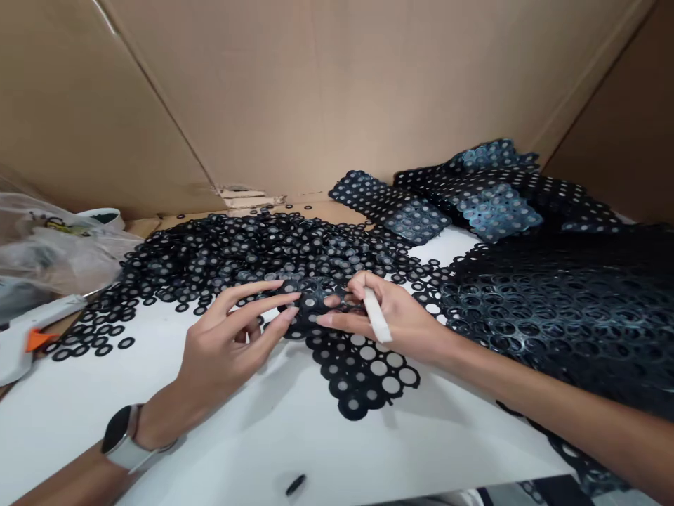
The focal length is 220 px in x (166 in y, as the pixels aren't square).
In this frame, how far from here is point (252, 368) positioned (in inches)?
8.30

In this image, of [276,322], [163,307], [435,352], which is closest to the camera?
[435,352]

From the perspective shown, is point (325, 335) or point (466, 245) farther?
point (466, 245)

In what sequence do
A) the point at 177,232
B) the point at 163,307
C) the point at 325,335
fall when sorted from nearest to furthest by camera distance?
the point at 325,335 < the point at 163,307 < the point at 177,232

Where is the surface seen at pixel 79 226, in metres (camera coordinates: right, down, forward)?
(-0.476, -0.065, 0.397)

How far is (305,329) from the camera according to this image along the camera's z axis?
0.824 feet

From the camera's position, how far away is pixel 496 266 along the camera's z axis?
0.360 meters

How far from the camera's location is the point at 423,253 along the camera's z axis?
1.357 feet

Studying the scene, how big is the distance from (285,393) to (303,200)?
0.482 metres

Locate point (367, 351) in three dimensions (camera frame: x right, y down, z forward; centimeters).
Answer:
(3.7, 16.0, 28.1)

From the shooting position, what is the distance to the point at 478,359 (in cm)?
19.9

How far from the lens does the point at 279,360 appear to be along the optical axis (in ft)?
0.903

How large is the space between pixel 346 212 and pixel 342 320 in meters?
0.362

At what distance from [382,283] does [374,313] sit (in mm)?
45

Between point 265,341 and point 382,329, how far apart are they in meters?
0.112

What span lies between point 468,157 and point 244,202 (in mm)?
546

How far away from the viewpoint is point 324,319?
0.240m

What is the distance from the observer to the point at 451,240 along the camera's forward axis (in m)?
0.441

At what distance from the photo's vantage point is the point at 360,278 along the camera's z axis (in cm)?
26.0

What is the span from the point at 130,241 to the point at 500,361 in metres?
0.603

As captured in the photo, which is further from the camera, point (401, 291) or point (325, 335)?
point (325, 335)

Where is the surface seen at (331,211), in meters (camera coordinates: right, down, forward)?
(-0.013, -0.128, 0.520)

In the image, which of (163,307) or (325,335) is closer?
(325,335)
